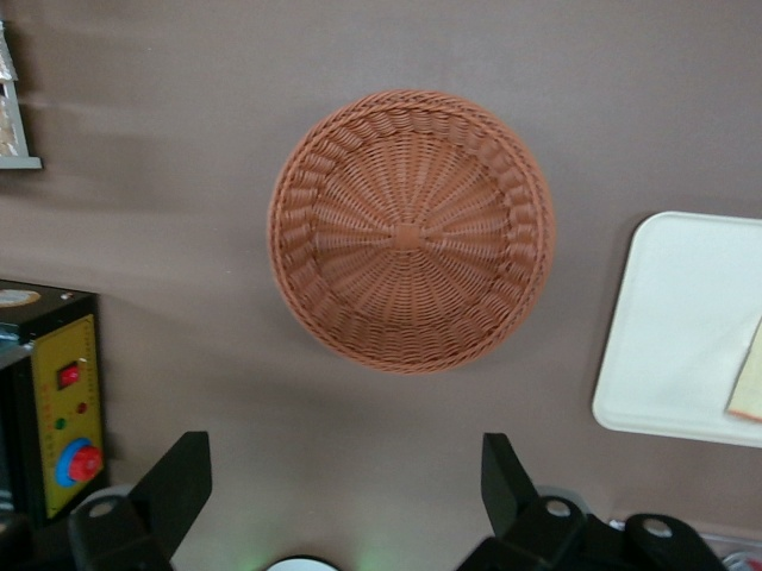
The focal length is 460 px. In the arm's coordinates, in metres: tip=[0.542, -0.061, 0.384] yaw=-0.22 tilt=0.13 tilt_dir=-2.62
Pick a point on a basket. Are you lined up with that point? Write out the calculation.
Basket: pixel (411, 228)
Spot straight below the gripper: (402, 255)
Gap right in the image ≈ 0.010 m
Gap up in the image ≈ 0.030 m
Image right, in the arm's axes = (cos(yaw), sin(yaw)) = (cos(-0.22), sin(-0.22)) = (0.976, -0.218)
Image up, in the arm's axes = (-sin(yaw), cos(yaw)) = (0.218, 0.976)
Move = gap right * image right + gap up * image up = 0.010 * (0.976, -0.218) + 0.030 * (0.218, 0.976) = (0.016, 0.027) m
New position = tip + move = (0.542, -0.061) + (0.016, 0.027) = (0.558, -0.034) m
Distance to move = sqrt(0.016^2 + 0.027^2) = 0.031 m
Lined up (within 0.02 m)? 0.031 >= 0.02, so no
